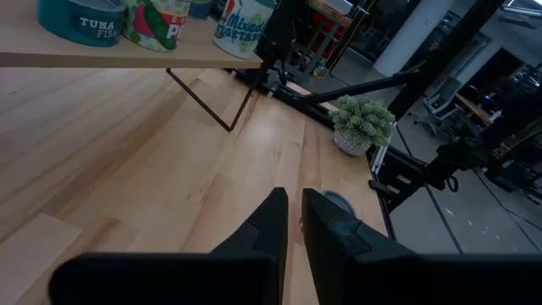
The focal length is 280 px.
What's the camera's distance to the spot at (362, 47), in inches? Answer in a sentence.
Seen from the camera, the spot at (362, 47) lies at a depth of 183.8 inches.

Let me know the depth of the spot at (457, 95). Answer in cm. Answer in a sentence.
The range from the camera to the spot at (457, 95) is 403.7 centimeters.

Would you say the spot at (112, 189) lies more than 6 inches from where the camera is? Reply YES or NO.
YES

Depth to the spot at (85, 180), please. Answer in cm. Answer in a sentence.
The camera is separated from the spot at (85, 180) by 30.5 centimeters.

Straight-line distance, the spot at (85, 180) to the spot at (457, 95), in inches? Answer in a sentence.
Taking depth into account, the spot at (85, 180) and the spot at (457, 95) are 190.9 inches apart.

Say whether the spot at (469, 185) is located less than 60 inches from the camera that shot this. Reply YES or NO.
NO

